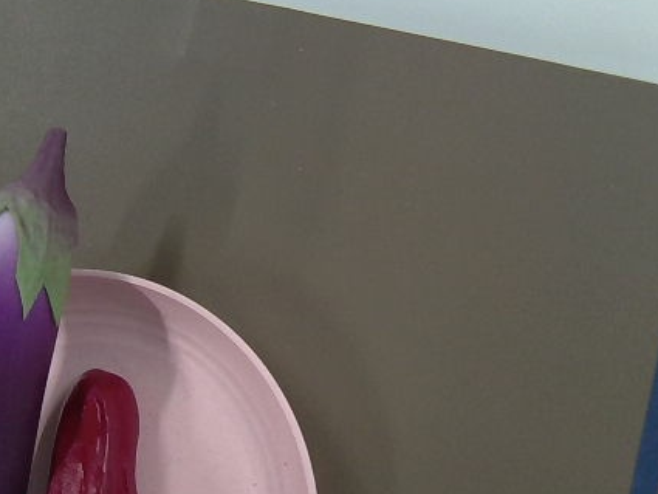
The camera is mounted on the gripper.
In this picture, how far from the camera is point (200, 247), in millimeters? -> Close to 311mm.
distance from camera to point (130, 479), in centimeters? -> Its depth is about 27.0cm.
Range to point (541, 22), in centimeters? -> Point (541, 22) sits about 34.6cm away.
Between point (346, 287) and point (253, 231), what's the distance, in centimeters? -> It's about 4.7cm.
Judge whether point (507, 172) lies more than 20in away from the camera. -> No.
